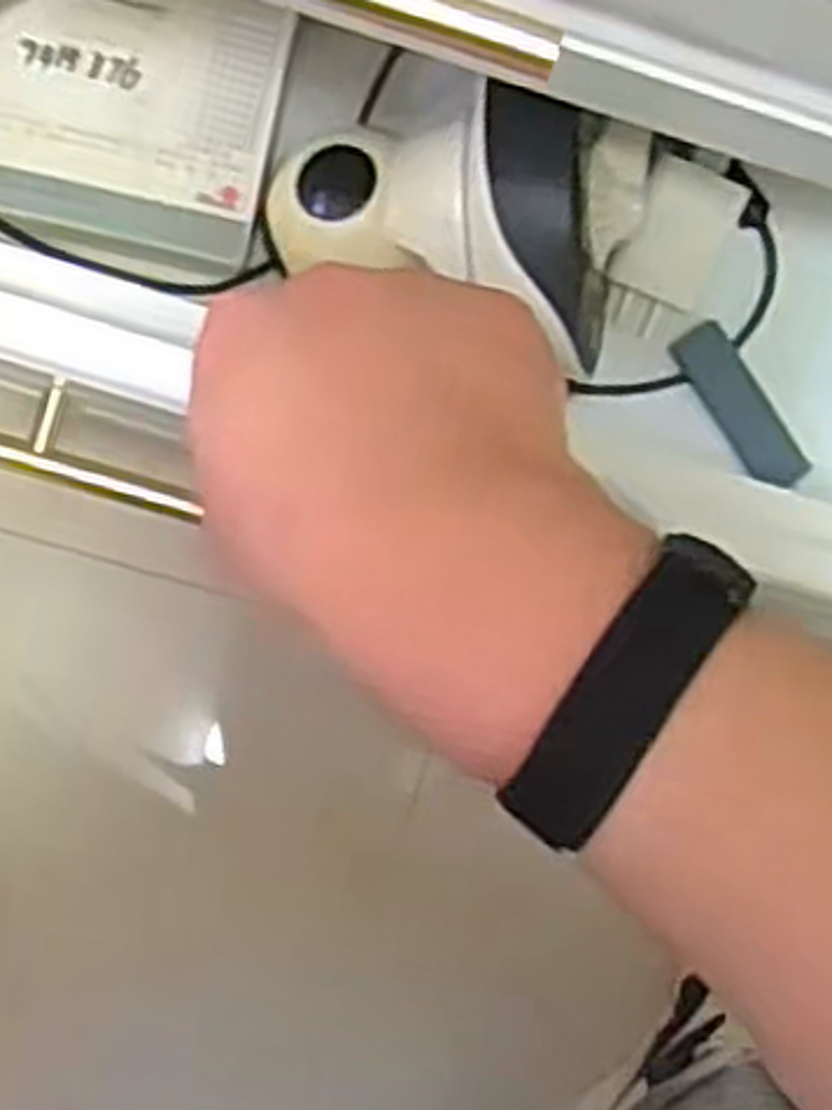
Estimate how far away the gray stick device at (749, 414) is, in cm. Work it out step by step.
Endpoints: (689, 329), (795, 487)
True size ≈ 7.8 cm
Size in the image = √((795 - 689)² + (487 - 329)²) = 190 px
Focal length ≈ 1500 px
Depth = focal length × true size / size in the image = 1500 × 7.8 / 190 = 61.6 cm
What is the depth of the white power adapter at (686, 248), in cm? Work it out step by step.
Endpoints: (712, 168), (635, 335)
True size ≈ 7.4 cm
Size in the image = √((712 - 635)² + (335 - 168)²) = 184 px
Depth = focal length × true size / size in the image = 1500 × 7.4 / 184 = 60.3 cm
